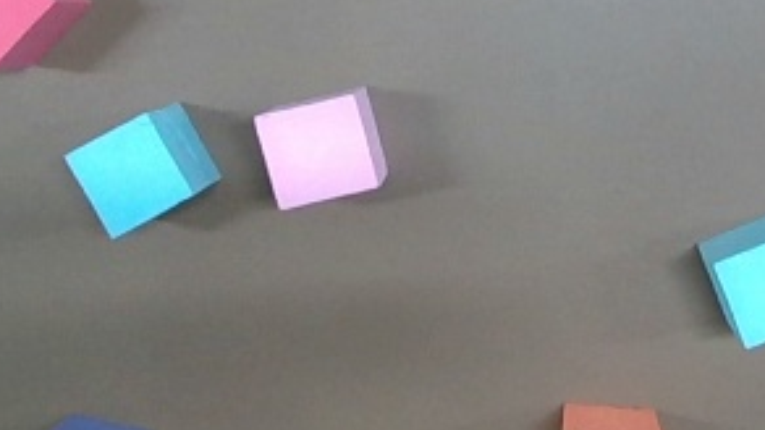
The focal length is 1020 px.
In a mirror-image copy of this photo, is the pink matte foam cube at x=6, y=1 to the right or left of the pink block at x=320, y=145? right
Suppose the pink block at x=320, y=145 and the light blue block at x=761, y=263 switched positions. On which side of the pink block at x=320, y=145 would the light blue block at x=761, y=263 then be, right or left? left
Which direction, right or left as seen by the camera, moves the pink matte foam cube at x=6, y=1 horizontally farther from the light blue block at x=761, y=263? left
